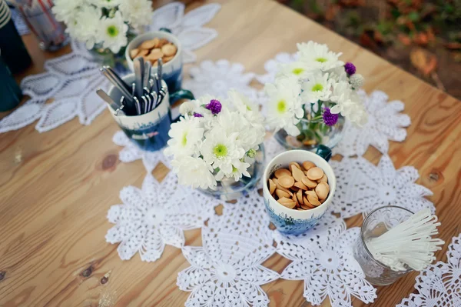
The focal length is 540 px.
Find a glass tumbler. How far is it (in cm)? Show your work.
Pixel: (375, 231)
Edge pixels: (373, 284), (385, 206)
Span in pixels = √((385 - 373)² + (284 - 206)²) = 79 px
True span ≈ 9.4 cm
Depth = focal length · true span / span in pixels = 540 · 9.4 / 79 = 64.3 cm
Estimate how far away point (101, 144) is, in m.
0.795
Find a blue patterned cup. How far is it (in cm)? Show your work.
Pixel: (292, 215)
Edge pixels: (285, 234), (309, 151)
Span in pixels = √((309 - 285)² + (234 - 151)²) = 86 px
True span ≈ 10.2 cm
Depth = focal length · true span / span in pixels = 540 · 10.2 / 86 = 64.0 cm
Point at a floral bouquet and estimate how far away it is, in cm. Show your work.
Pixel: (313, 98)
Edge pixels: (286, 146), (339, 53)
Span in pixels = √((339 - 286)² + (146 - 53)²) = 107 px
True span ≈ 13.4 cm
Depth = focal length · true span / span in pixels = 540 · 13.4 / 107 = 67.6 cm
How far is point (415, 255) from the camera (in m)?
0.596
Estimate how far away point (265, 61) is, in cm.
87.4
